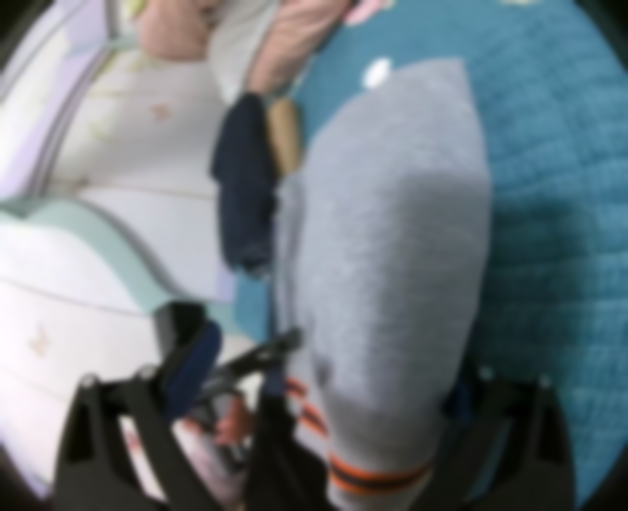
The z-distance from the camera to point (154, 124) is 63.2 centimeters.
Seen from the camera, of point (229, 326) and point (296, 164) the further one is point (229, 326).
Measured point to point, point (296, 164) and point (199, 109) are 68.6 centimeters apart.
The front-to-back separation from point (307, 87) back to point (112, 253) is 22.6 centimeters.
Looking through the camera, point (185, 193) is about 68.7 centimeters away.
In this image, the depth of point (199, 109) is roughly 70.9 centimeters.
